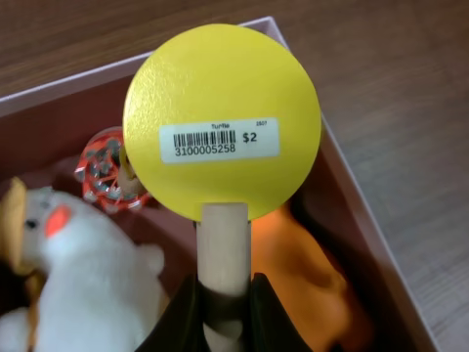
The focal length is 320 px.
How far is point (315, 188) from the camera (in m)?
0.187
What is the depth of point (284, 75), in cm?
8.6
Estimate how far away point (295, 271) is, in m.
0.166
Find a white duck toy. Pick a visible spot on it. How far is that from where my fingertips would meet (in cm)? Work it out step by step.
Where the fingertips would meet: at (224, 289), depth ~ 9.5 cm
White duck toy: at (94, 312), depth ~ 15.0 cm
Forward = object depth - fingertip depth = 15.0 - 9.5 = 5.5 cm
Right of the fingertips ~ -6.3 cm
Down from the fingertips ~ 3.1 cm
Straight-line distance = sqrt(forward**2 + right**2 + down**2) = sqrt(5.5**2 + (-6.3)**2 + 3.1**2) = 8.9 cm
